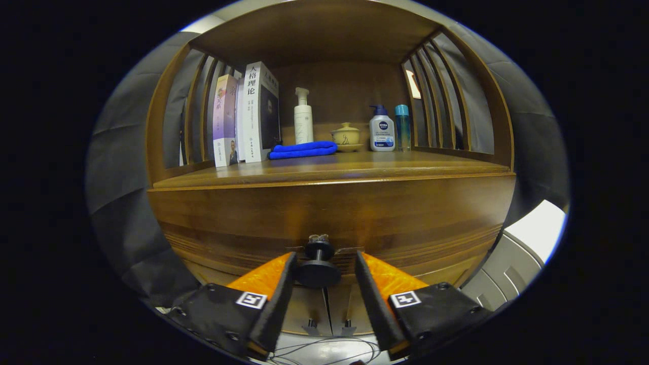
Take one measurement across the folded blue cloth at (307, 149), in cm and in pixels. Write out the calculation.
Real size ~ 13.3 cm
Opposite edges: (270, 152), (337, 147)
Size in the image = sqrt((337 - 270)**2 + (152 - 147)**2) = 67 px
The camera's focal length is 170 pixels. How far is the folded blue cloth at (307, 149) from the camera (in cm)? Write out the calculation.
Depth = focal length * real size / size in the image = 170 * 13.3 / 67 = 33.7 cm
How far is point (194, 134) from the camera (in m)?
0.240
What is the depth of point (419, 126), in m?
0.403
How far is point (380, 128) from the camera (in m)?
0.363
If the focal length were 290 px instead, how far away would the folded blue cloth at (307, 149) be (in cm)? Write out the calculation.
Depth = focal length * real size / size in the image = 290 * 13.3 / 67 = 57.6 cm
